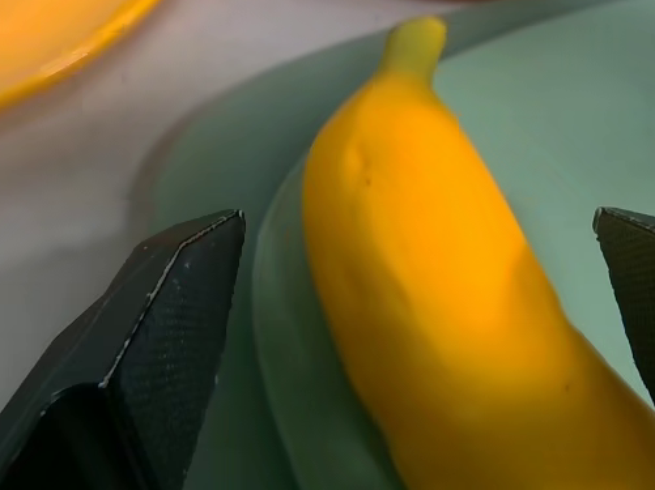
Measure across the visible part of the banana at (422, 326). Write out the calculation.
Real size ≈ 3.9 cm
Edges: (344, 369), (538, 263)
Size in the image = √((538 - 344)² + (369 - 263)²) = 221 px
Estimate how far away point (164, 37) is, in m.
0.144
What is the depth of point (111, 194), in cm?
11.6
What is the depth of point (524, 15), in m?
0.186
